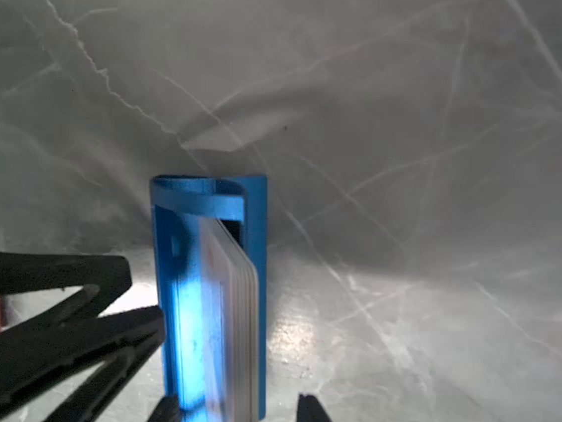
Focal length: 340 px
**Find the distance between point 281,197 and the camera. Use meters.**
0.132 meters.

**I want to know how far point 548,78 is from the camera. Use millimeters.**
122 millimeters.

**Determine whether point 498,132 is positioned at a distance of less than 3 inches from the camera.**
No.

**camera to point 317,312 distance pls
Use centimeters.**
14.1 centimeters.

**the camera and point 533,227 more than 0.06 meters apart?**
Yes.

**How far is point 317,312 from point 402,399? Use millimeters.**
51 millimeters.

